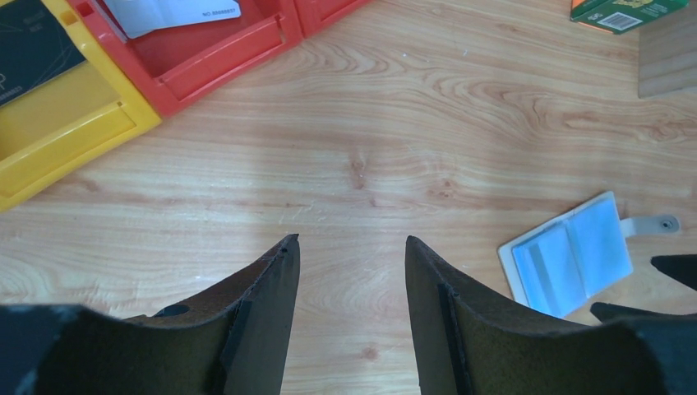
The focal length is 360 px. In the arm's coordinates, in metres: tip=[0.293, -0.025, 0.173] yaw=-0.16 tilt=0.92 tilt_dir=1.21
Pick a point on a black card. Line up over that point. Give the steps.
Black card: pixel (39, 53)
Going straight down, the gripper lands at: (303, 220)
Error right in the picture ≈ -0.189 m
Error up in the picture ≈ 0.119 m
Picture right, in the arm's axes = (cos(yaw), sin(yaw)) = (cos(-0.16), sin(-0.16)) = (0.987, -0.159)
Picture up, in the arm's axes = (-sin(yaw), cos(yaw)) = (0.159, 0.987)
Move = error right · picture right + error up · picture up = -0.189 · (0.987, -0.159) + 0.119 · (0.159, 0.987) = (-0.168, 0.148) m
Target = tip + move = (0.293, -0.025) + (-0.168, 0.148) = (0.125, 0.123) m
Distance to move = √((-0.168)² + 0.148²) = 0.224 m
Already lined up (within 0.02 m)? 0.224 ≥ 0.02, so no
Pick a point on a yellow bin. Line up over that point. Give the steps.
Yellow bin: pixel (47, 152)
Going straight down, the gripper lands at: (303, 220)
Error right in the picture ≈ -0.169 m
Error up in the picture ≈ 0.047 m
Picture right, in the arm's axes = (cos(yaw), sin(yaw)) = (cos(-0.16), sin(-0.16)) = (0.987, -0.159)
Picture up, in the arm's axes = (-sin(yaw), cos(yaw)) = (0.159, 0.987)
Move = error right · picture right + error up · picture up = -0.169 · (0.987, -0.159) + 0.047 · (0.159, 0.987) = (-0.159, 0.073) m
Target = tip + move = (0.293, -0.025) + (-0.159, 0.073) = (0.134, 0.048) m
Distance to move = √((-0.159)² + 0.073²) = 0.175 m
Already lined up (within 0.02 m)? 0.175 ≥ 0.02, so no
